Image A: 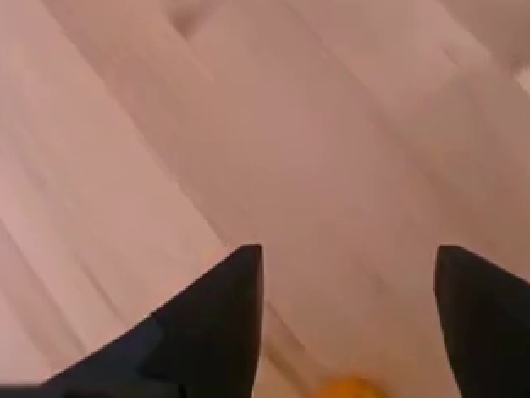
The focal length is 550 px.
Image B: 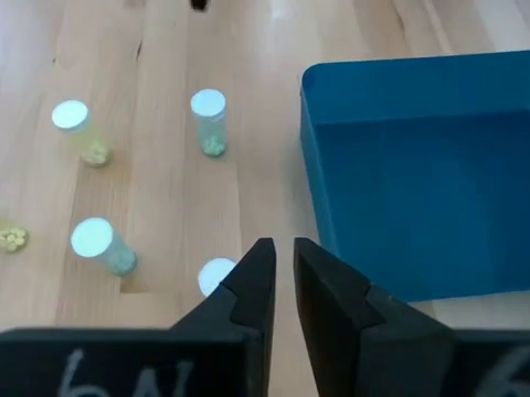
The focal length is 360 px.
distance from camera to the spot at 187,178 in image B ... 0.305 m
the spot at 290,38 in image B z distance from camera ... 0.394 m
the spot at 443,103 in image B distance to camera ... 0.338 m
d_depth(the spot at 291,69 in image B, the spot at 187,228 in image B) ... 0.088 m
